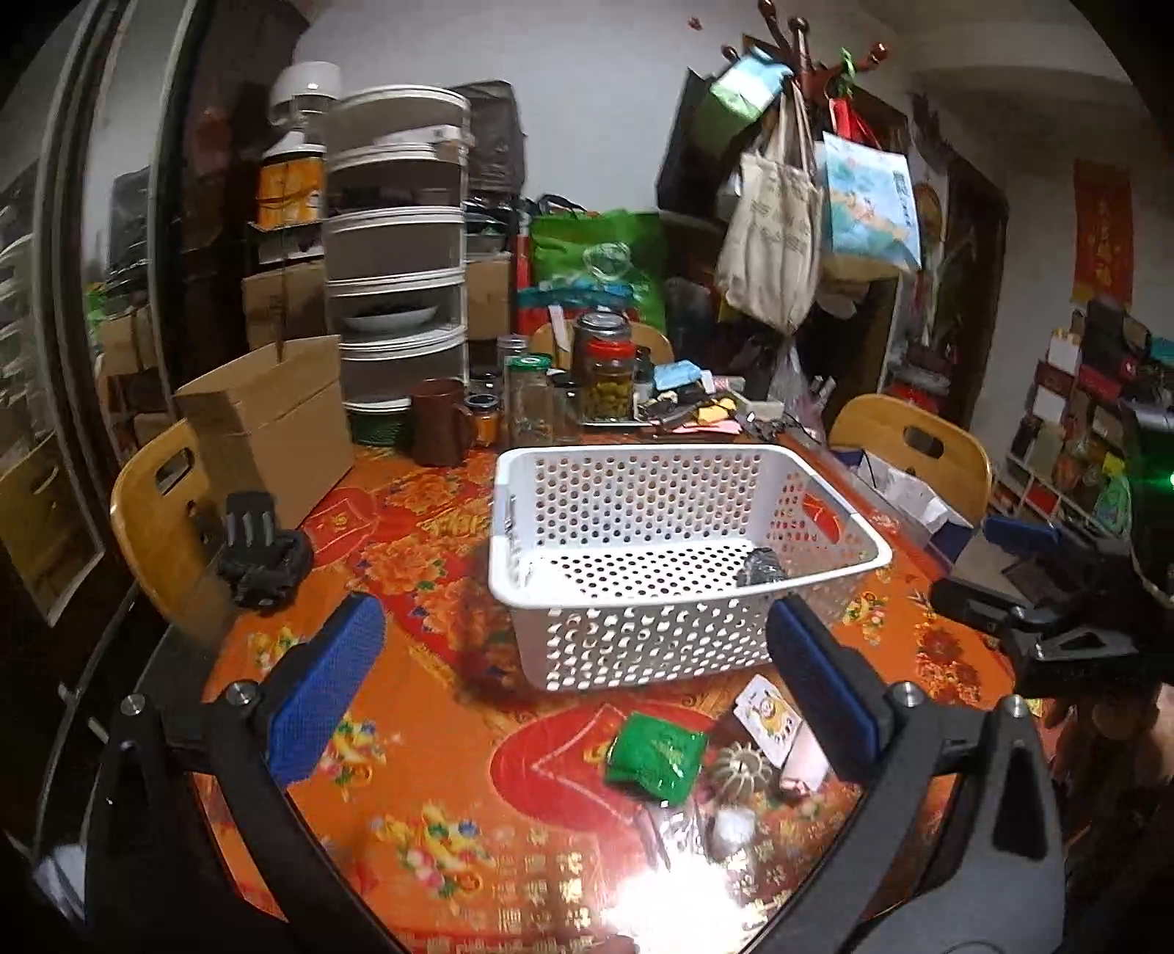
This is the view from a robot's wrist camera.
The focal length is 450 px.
Depth reading at the dark soft toy? Reply in plain English.
Answer: The dark soft toy is at a depth of 39.7 cm.
how far is the white cartoon packet at pixel 767,722 from the white perforated basket at pixel 873,561 in real life
Reply in plain English.
Answer: Between the white perforated basket and the white cartoon packet at pixel 767,722, the distance is 14.2 cm.
At what distance from the camera does the green packet at pixel 657,754 appear? Reply in plain English.
Answer: Seen from the camera, the green packet at pixel 657,754 lies at a depth of 26.2 cm.
Along whichever side is longest, how long is the brown mug? Reply in plain English.
Answer: A ruler laid along the brown mug would read about 12.9 cm.
What depth does the camera see the cardboard box at? Reply in plain English.
Answer: In camera coordinates, the cardboard box has a depth of 42.2 cm.
Between the black clamp and the brown mug, what's closest to the camera? Reply in plain English.
Answer: In this photo, of the black clamp and the brown mug, the one closer to the camera is the black clamp.
